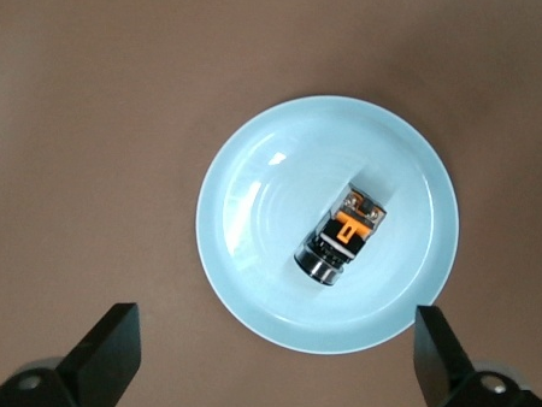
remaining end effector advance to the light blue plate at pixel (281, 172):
17.9 cm
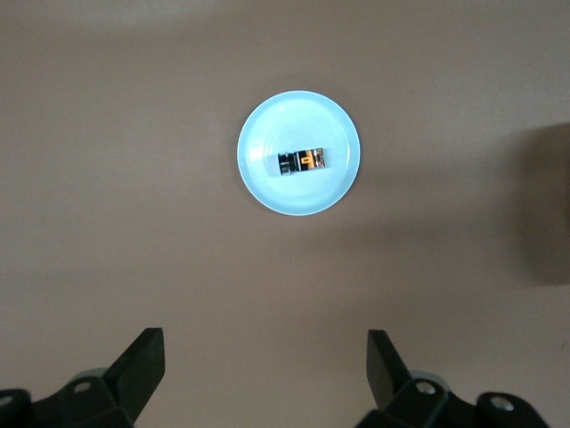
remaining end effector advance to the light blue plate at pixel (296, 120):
37.6 cm
